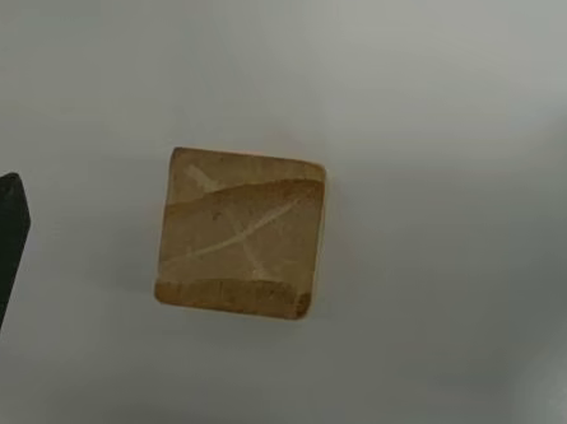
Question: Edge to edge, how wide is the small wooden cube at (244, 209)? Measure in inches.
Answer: Close to 1.0 inches.

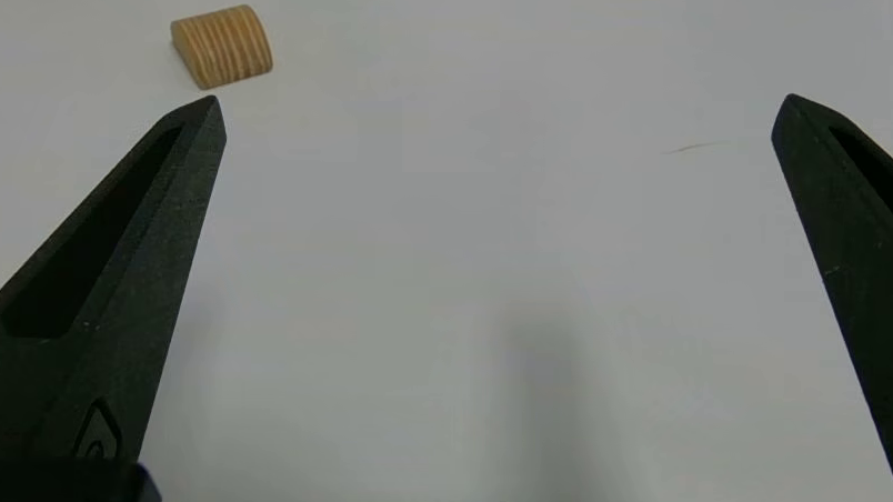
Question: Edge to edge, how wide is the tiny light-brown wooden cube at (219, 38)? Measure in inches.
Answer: Close to 1.3 inches.

